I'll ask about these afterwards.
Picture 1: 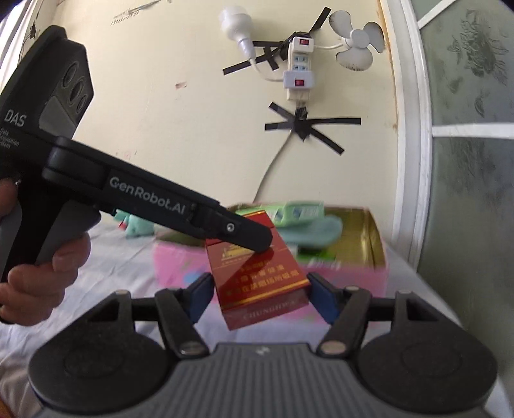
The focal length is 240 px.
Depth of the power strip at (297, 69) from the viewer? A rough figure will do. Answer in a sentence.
Seen from the camera, the power strip at (297, 69) lies at a depth of 0.46 m.

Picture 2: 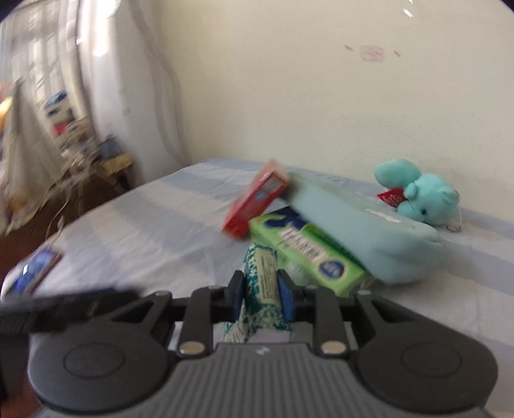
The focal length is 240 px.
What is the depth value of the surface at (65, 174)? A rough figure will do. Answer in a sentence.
The image puts the surface at (65, 174) at a depth of 0.57 m.

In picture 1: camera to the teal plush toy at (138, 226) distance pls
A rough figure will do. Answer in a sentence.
The estimated depth of the teal plush toy at (138, 226) from the camera is 0.53 m.

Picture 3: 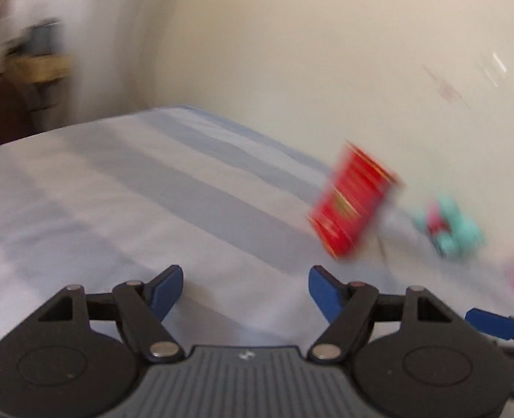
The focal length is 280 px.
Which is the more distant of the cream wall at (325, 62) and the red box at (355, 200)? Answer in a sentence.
Checking the cream wall at (325, 62) against the red box at (355, 200), the farther from the camera turns out to be the cream wall.

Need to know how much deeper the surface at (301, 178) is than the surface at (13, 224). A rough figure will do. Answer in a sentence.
From the camera, the surface at (301, 178) is more distant than the surface at (13, 224) by 0.23 m.

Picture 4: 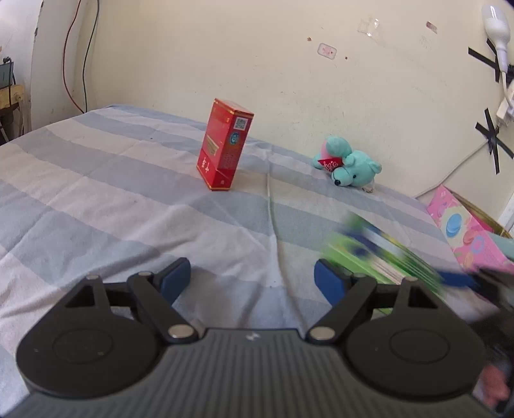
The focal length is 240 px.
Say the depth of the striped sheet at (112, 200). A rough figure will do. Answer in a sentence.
The striped sheet at (112, 200) lies at roughly 0.19 m from the camera.

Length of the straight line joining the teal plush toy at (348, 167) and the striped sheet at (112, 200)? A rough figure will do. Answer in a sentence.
The segment joining the teal plush toy at (348, 167) and the striped sheet at (112, 200) has a length of 0.33 m.

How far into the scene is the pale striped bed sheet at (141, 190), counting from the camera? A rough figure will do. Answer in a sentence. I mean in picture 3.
The depth of the pale striped bed sheet at (141, 190) is 0.22 m.

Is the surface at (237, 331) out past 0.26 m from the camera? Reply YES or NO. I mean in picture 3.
NO.

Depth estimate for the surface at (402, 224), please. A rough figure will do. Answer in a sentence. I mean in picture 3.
The camera is separated from the surface at (402, 224) by 0.37 m.

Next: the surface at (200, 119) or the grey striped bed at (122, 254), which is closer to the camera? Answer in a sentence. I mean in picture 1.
Between the surface at (200, 119) and the grey striped bed at (122, 254), the lens is nearest to the grey striped bed at (122, 254).

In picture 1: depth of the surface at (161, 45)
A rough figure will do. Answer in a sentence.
In camera coordinates, the surface at (161, 45) has a depth of 0.50 m.

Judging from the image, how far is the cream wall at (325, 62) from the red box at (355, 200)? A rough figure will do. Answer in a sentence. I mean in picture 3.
The estimated distance from the red box at (355, 200) to the cream wall at (325, 62) is 0.29 m.

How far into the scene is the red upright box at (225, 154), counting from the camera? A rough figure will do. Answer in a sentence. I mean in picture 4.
The red upright box at (225, 154) appears at a camera distance of 0.23 m.

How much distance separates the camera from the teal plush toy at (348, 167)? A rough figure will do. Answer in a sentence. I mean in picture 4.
The scene depth at the teal plush toy at (348, 167) is 0.36 m.

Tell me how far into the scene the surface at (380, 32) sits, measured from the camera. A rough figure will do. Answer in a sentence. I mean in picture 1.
From the lens, the surface at (380, 32) is about 0.32 m away.

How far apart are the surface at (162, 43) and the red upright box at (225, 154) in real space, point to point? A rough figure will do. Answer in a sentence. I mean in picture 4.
From the surface at (162, 43) to the red upright box at (225, 154) it is 0.35 m.

